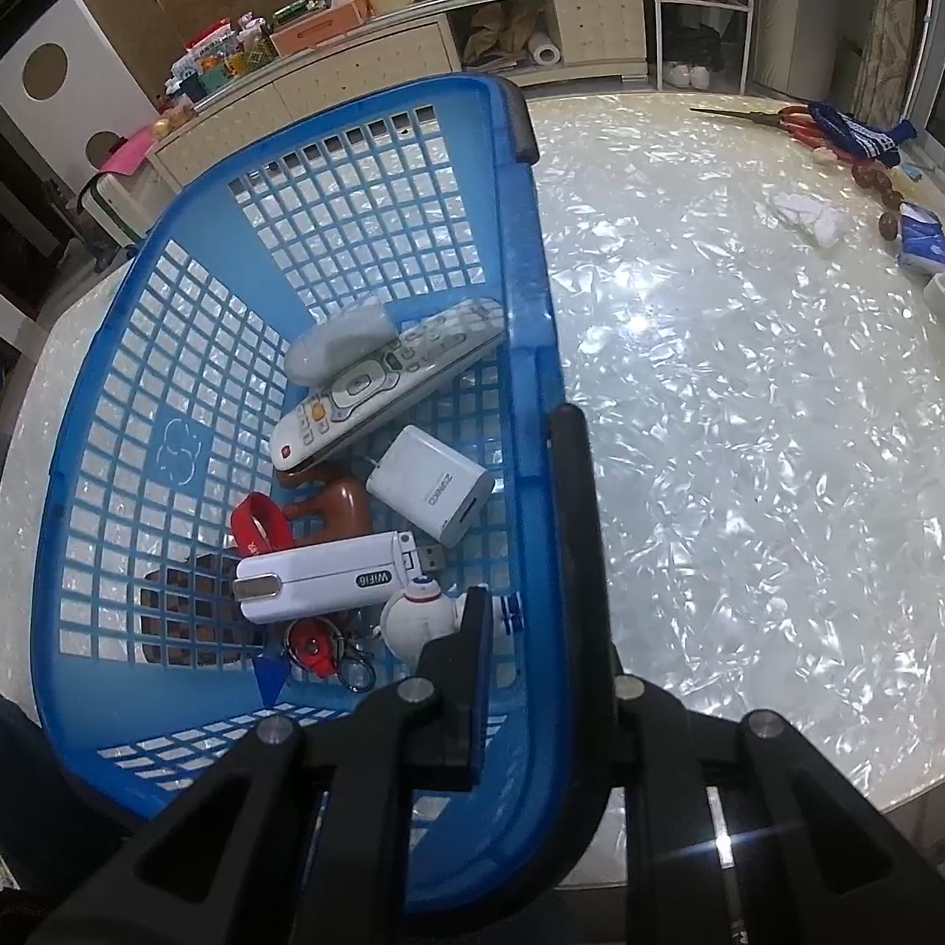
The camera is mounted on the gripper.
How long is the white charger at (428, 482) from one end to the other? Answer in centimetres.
About 4.9cm.
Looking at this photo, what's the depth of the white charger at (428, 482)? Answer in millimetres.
About 194mm.
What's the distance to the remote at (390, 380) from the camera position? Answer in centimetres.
About 21.4cm.
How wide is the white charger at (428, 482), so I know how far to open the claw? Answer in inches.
About 1.4in.
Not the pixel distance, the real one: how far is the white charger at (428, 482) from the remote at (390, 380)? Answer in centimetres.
About 5.8cm.
